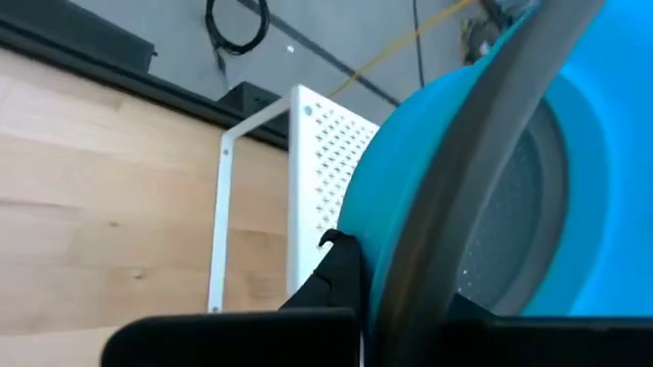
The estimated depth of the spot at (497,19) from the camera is 487.7 centimetres.
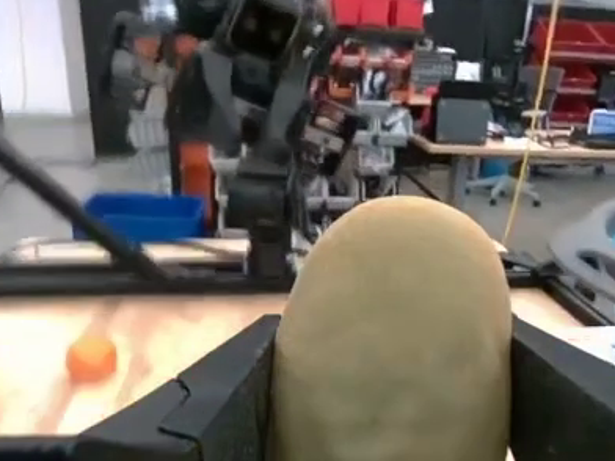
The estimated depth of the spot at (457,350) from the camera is 8.2 centimetres.
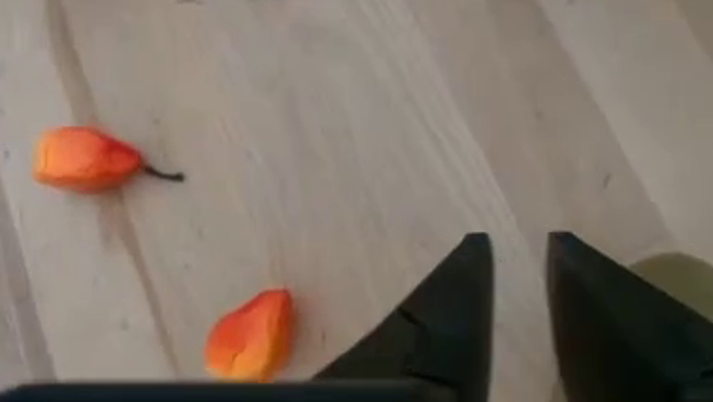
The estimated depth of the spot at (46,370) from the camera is 26.6 centimetres.
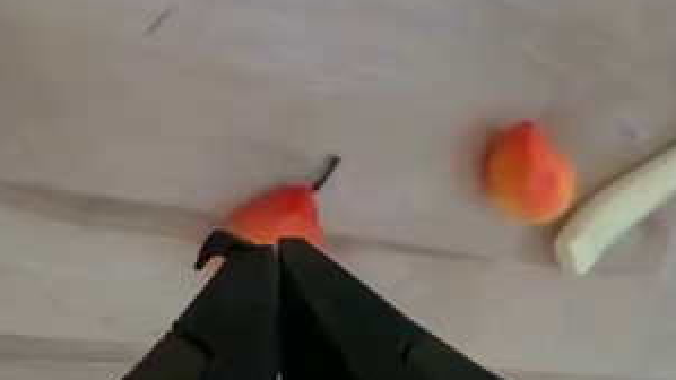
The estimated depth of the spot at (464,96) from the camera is 27.4 centimetres.
